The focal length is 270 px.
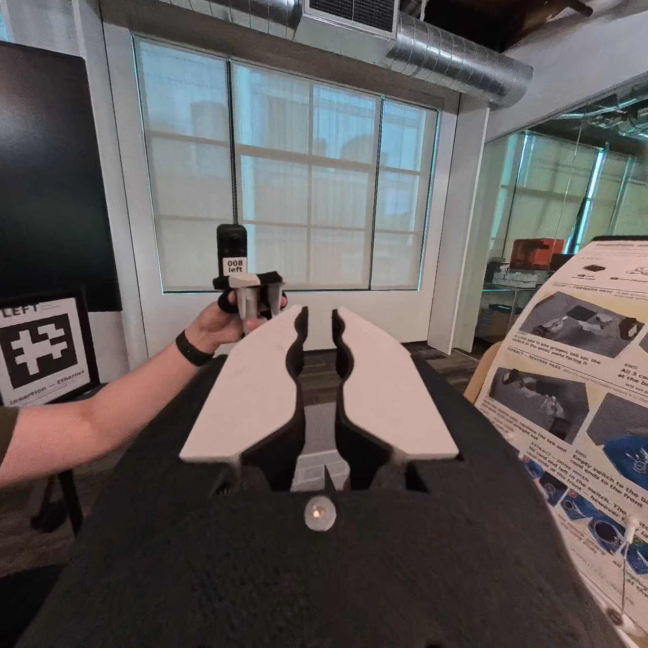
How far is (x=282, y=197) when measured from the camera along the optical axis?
2.809 m

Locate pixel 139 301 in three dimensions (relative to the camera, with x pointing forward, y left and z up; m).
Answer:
(2.519, 1.712, 0.205)

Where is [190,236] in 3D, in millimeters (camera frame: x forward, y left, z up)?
(2626, 1289, 846)

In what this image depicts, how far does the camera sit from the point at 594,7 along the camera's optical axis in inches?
80.02

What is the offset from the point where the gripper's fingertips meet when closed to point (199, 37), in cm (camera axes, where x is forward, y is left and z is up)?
(206.5, 100.7, 232.2)

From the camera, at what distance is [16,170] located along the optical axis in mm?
1021

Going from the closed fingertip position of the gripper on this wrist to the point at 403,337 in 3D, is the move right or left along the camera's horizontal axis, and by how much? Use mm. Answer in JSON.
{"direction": "right", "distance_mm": 1070}

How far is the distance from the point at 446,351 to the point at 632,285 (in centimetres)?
331.8

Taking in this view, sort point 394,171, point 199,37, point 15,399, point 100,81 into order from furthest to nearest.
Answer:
point 394,171
point 199,37
point 100,81
point 15,399

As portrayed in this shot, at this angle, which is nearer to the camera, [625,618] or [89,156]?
[625,618]

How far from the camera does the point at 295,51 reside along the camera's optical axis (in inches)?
92.93

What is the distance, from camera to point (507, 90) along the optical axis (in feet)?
8.171

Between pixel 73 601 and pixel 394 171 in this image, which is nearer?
pixel 73 601

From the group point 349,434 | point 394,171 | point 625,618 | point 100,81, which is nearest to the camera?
point 349,434

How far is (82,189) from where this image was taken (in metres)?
1.101

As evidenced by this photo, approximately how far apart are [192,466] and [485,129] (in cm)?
381.4

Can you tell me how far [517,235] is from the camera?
391.7 cm

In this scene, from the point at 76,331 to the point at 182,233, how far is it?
2.134 meters

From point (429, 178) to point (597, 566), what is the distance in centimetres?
372.9

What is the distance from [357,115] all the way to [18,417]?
11.377ft

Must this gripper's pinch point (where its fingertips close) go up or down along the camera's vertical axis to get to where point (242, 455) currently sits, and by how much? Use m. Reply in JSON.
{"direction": "down", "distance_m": 0.038}

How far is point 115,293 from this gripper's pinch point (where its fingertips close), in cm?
142.9

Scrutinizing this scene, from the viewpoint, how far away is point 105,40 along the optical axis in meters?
2.052

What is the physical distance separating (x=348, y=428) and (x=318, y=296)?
3061 millimetres

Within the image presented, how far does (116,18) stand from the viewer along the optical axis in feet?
6.665

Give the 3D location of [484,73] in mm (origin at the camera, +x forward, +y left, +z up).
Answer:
(2338, -1383, 2158)

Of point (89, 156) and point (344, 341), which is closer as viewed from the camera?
point (344, 341)
